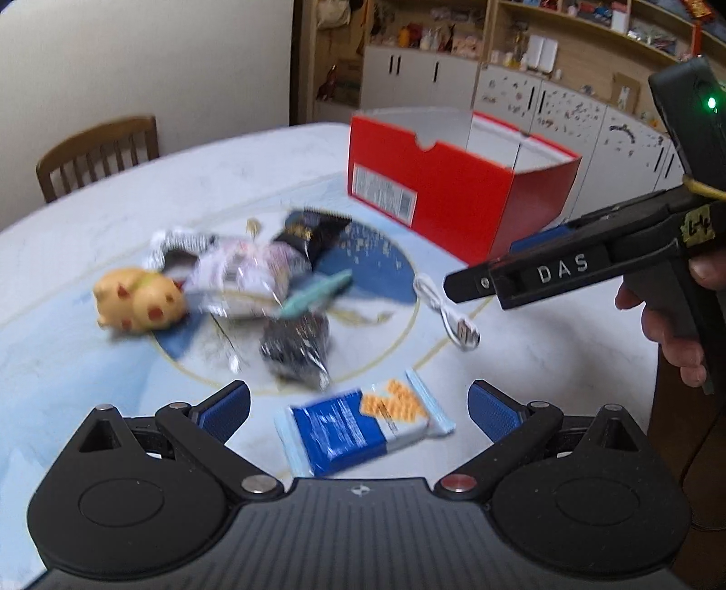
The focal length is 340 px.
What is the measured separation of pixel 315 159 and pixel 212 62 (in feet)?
2.899

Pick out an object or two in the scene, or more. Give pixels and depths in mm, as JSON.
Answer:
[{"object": "pale marble-patterned desk", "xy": [136, 195], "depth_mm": 408}]

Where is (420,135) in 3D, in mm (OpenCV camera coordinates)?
(90, -243, 451)

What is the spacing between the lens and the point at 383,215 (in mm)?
391

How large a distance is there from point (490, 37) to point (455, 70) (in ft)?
1.145

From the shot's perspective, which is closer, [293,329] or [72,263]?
[293,329]

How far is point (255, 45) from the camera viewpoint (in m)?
0.990

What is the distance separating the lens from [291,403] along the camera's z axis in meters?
0.205

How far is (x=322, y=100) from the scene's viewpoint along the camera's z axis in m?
2.718

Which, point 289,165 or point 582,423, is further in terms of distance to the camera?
point 289,165

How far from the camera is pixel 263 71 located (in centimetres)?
109.3

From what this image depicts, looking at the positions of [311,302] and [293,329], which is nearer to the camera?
[293,329]

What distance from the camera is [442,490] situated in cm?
5.8

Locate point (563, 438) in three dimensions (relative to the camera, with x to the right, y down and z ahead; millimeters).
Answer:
(61, 40, 82)

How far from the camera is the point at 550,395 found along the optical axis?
0.726ft

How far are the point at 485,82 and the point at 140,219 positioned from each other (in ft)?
6.873

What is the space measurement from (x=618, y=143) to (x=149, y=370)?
81.83 inches

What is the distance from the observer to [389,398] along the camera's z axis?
19.5 centimetres
